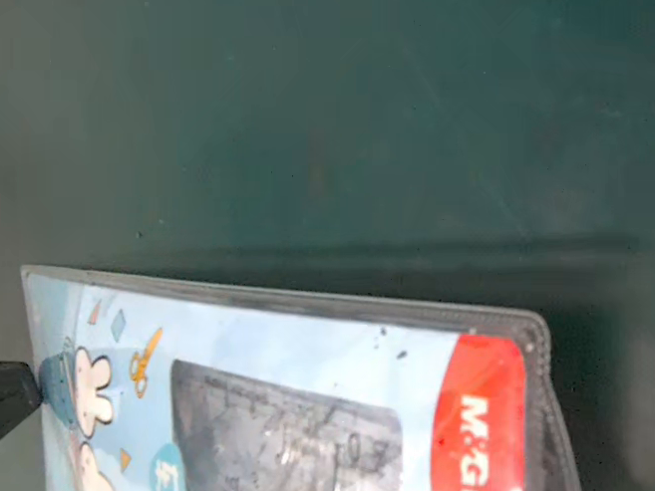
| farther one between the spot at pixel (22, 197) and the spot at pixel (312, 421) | The spot at pixel (22, 197) |
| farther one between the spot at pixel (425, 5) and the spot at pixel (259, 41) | The spot at pixel (259, 41) |
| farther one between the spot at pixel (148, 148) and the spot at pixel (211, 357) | The spot at pixel (148, 148) |
